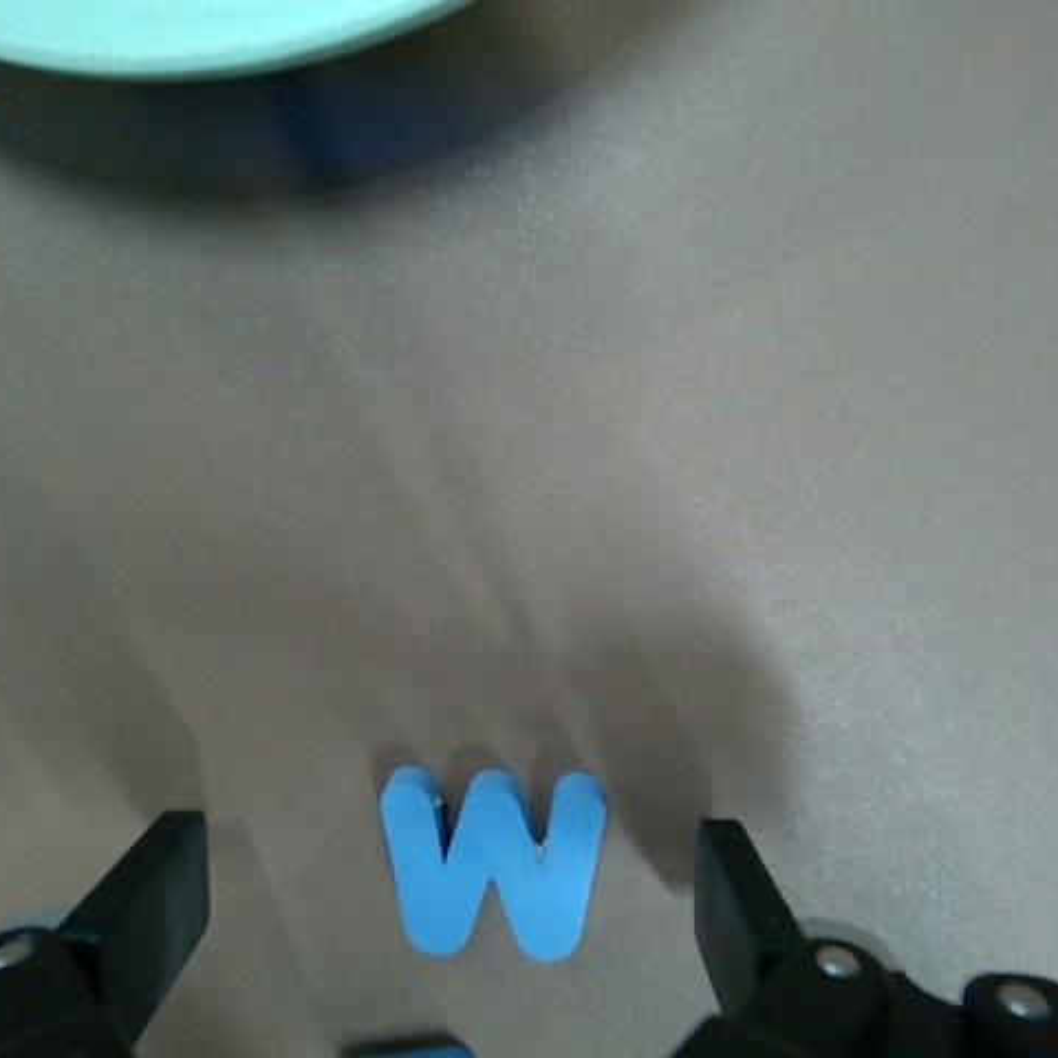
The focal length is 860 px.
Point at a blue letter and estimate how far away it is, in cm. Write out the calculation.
Location: (541, 880)
Opposite edges: (393, 860), (595, 868)
Apparent size = √((595 - 393)² + (868 - 860)²) = 202 px
Real size ≈ 3.5 cm
Distance from the camera = focal length · real size / apparent size = 860 · 3.5 / 202 = 14.9 cm
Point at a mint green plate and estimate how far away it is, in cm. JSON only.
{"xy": [106, 38], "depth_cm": 11.3}
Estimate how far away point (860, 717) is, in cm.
14.5
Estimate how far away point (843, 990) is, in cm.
9.9
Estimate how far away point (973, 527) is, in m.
0.140
